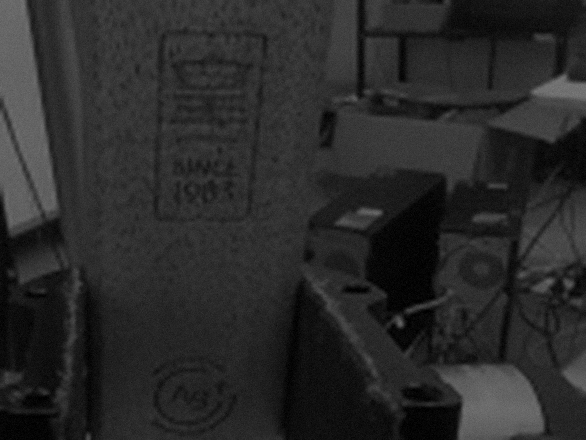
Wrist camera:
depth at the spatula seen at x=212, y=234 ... 0.1m.
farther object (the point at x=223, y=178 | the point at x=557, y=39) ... The point at x=557, y=39.
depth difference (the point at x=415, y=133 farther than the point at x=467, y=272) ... 0.8m.
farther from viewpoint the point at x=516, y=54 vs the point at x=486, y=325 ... The point at x=516, y=54.
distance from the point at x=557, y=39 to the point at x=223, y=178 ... 2.9m.
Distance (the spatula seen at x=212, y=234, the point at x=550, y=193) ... 2.7m.
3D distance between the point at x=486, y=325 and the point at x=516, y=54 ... 1.5m.
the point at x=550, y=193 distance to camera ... 2.7m.
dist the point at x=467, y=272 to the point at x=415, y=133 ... 0.9m.
